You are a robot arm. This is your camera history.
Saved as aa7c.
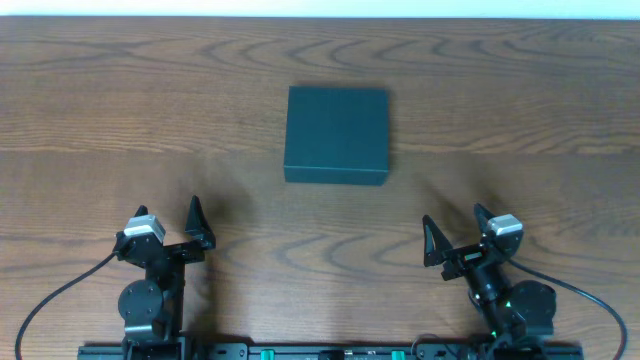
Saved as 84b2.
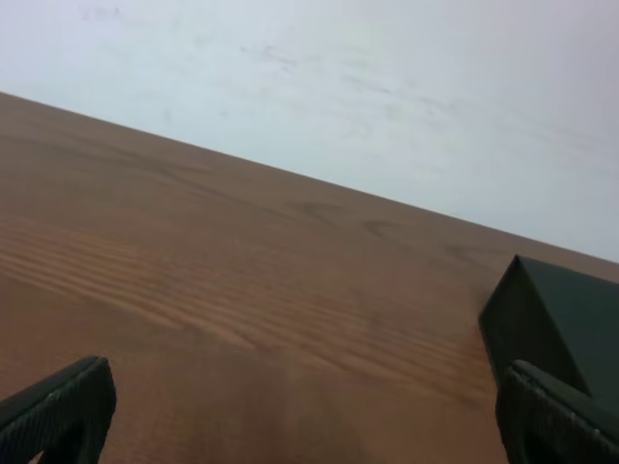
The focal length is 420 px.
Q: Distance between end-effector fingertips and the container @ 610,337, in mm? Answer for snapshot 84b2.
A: 311
